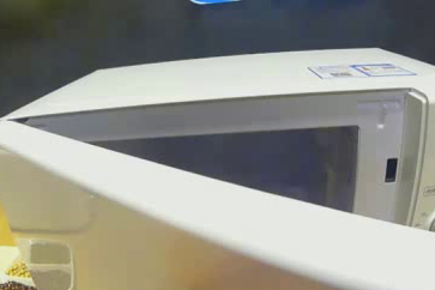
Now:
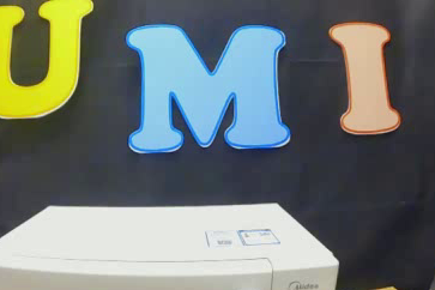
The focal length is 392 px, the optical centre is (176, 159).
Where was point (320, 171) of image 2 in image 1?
[411, 29]
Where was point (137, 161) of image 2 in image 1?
[197, 18]
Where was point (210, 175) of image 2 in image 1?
[286, 28]
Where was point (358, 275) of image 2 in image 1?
out of view
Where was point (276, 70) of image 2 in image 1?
out of view
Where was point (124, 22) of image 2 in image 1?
out of view
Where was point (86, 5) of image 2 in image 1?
out of view
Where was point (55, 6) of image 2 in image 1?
out of view
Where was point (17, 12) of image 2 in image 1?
out of view
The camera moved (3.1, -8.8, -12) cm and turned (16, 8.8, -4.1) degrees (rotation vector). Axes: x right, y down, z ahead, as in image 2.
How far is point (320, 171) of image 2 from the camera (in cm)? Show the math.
In image 1: (411, 29)
Lens distortion: too large to triangulate
Depth ≈ 79.5 cm
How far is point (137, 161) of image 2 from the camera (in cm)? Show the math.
In image 1: (197, 18)
Lens distortion: too large to triangulate
Depth ≈ 80.6 cm
